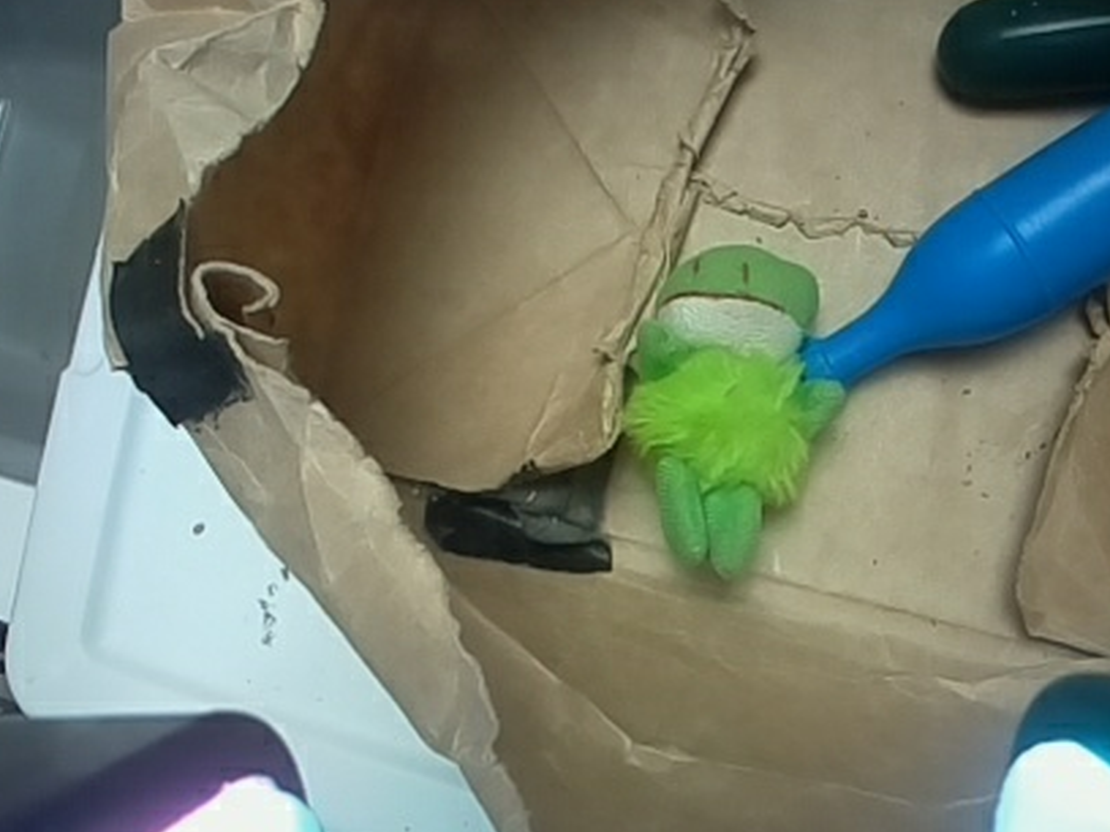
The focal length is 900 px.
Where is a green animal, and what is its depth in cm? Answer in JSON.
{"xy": [725, 414], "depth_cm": 20.0}
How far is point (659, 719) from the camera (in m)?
0.186
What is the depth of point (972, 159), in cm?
22.7
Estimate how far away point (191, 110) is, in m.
0.136
